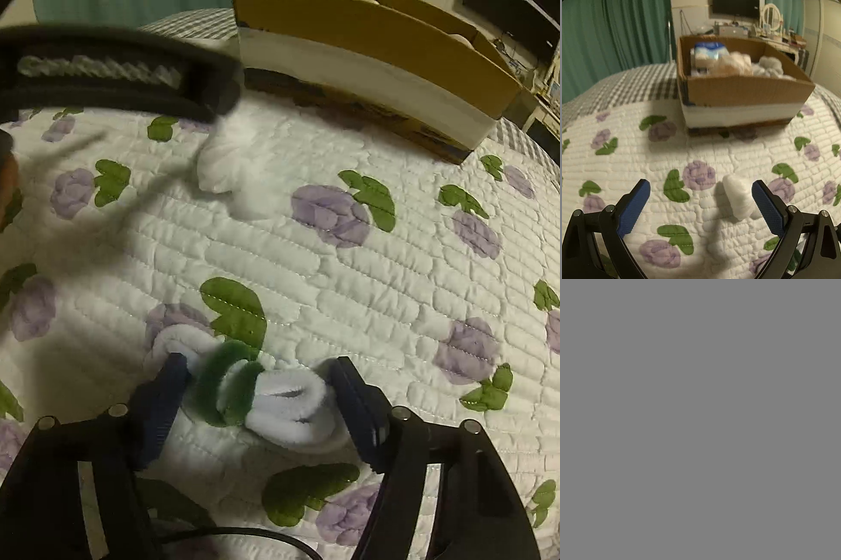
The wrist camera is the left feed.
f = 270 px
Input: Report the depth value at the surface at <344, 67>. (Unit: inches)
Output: 5.6 inches
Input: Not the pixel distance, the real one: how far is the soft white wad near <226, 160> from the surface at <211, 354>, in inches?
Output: 3.8 inches
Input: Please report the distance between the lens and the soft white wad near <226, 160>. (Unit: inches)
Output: 4.9 inches
